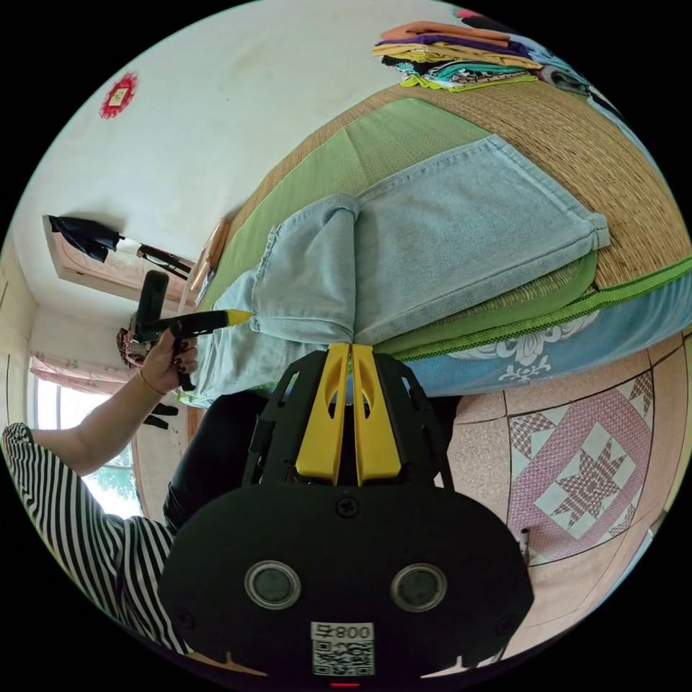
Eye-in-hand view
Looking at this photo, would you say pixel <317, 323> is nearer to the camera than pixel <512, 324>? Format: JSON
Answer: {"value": false}
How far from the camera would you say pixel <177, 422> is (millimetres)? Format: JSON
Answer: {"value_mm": 2550}
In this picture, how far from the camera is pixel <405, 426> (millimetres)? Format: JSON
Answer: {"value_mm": 72}
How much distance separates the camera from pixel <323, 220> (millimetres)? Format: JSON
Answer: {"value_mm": 291}
